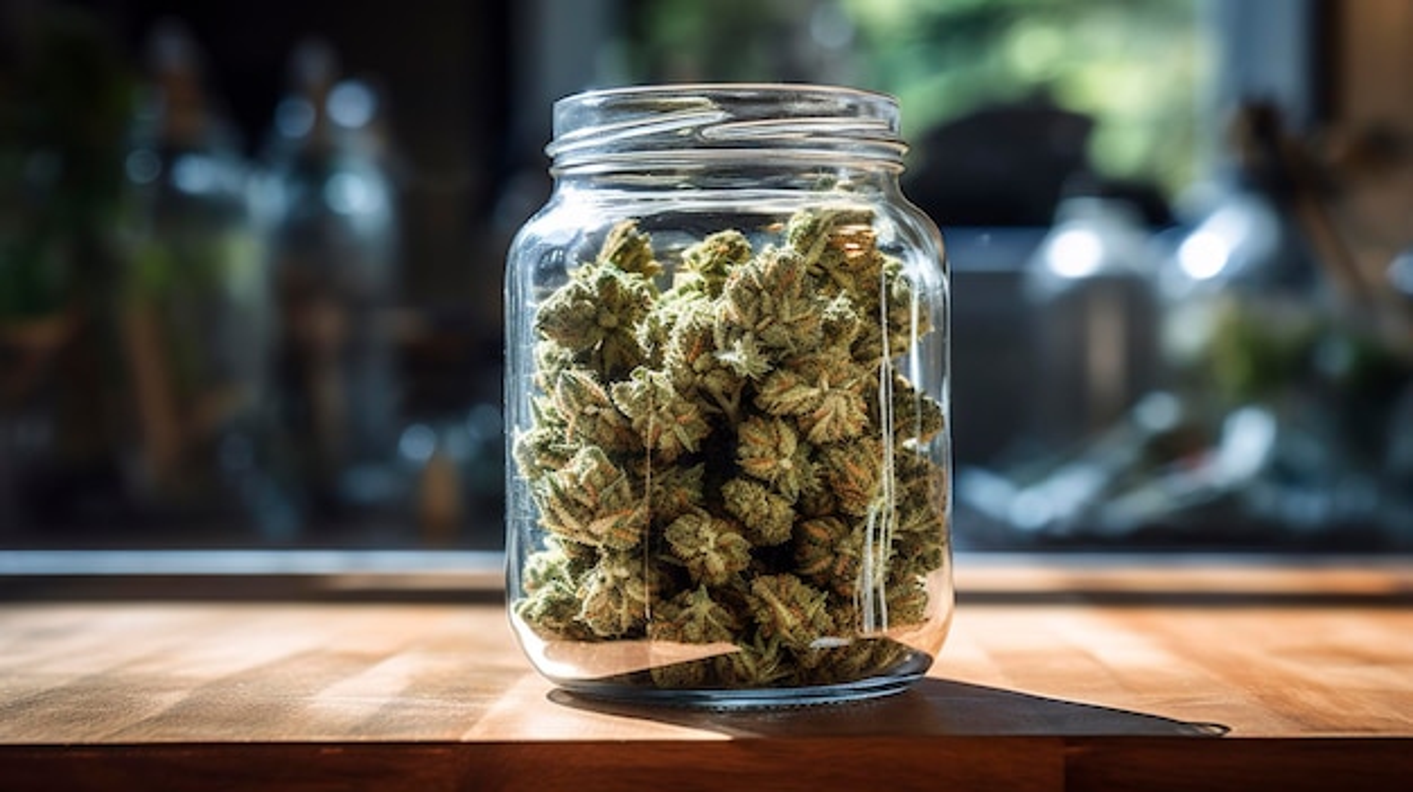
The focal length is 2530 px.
Range to the jar mouth? Answer: 60.7 cm
Check whether the distance from the camera to pixel column 680, row 526 exceeds 39 cm. True or false? Answer: True
Is it more than 39 cm from the camera to the dried green bud seen at column 599, row 317? True or false? Answer: True
